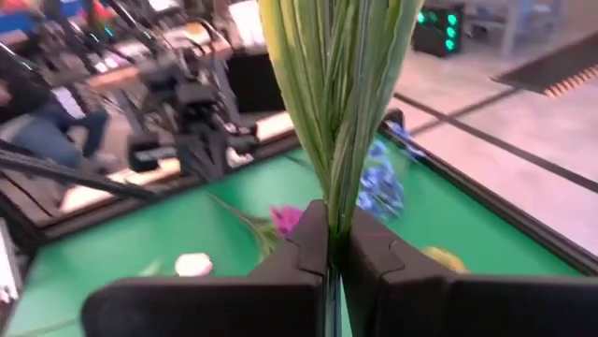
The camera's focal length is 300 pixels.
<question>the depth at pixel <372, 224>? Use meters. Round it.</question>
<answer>0.08 m</answer>
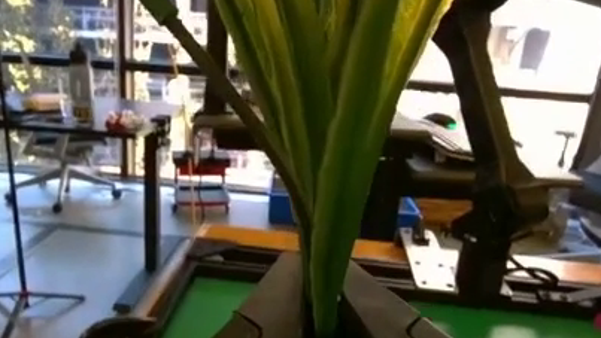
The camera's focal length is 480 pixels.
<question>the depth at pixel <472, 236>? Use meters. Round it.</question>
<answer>0.60 m</answer>
